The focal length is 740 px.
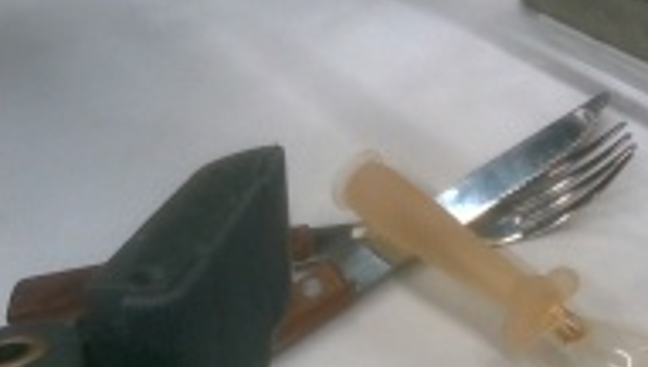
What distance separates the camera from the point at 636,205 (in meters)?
0.22

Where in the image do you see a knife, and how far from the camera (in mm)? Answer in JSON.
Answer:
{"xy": [530, 158], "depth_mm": 231}

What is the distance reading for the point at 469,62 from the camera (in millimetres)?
282

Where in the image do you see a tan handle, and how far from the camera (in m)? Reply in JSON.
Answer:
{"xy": [537, 324], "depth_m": 0.182}

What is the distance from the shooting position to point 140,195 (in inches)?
11.30

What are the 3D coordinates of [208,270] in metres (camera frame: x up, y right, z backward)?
(-0.008, -0.011, -0.075)

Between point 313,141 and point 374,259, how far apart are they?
0.07 meters

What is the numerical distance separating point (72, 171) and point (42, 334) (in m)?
0.25

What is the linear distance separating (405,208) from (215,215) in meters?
0.14

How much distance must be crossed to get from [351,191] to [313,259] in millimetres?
24

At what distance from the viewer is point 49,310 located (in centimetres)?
24.9

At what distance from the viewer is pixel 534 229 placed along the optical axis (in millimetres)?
220

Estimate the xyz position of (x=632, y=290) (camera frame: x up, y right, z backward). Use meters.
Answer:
(-0.030, 0.086, -0.197)

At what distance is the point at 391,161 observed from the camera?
0.26m

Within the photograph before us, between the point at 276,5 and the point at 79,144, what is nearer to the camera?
the point at 79,144

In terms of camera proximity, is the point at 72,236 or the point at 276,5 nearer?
the point at 72,236

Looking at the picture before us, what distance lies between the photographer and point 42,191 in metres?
0.30

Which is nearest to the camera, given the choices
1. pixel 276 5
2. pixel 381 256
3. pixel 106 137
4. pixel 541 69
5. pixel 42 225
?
pixel 381 256

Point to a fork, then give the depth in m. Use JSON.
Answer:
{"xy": [571, 188], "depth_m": 0.224}

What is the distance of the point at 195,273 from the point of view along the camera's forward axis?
0.238 feet
